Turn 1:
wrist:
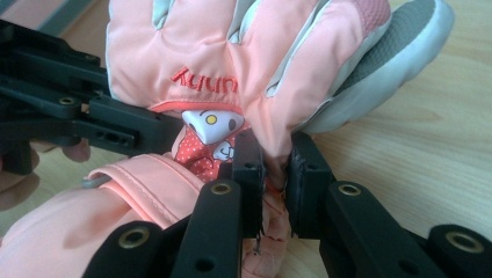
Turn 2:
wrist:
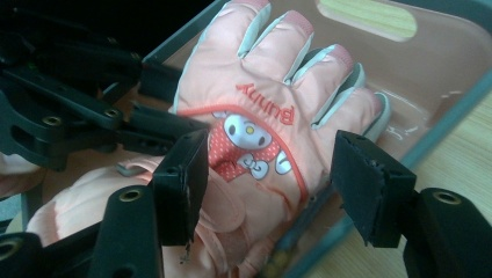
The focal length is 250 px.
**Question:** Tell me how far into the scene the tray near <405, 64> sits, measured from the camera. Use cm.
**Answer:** 17.7

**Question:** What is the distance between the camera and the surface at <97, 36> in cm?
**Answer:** 16.5

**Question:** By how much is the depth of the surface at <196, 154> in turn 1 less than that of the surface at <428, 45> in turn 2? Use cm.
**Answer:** 5.6

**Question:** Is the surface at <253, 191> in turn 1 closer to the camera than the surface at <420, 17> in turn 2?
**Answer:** Yes

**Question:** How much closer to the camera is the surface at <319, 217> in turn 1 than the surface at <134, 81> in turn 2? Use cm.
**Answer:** 9.7

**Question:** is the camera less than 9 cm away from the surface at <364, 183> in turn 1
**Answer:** No

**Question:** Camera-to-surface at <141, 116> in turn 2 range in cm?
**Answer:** 10.5

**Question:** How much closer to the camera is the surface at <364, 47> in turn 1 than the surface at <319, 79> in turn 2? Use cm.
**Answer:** 5.7

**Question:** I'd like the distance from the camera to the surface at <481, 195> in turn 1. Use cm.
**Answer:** 13.2

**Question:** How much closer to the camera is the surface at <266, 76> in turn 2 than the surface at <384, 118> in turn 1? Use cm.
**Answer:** 3.3

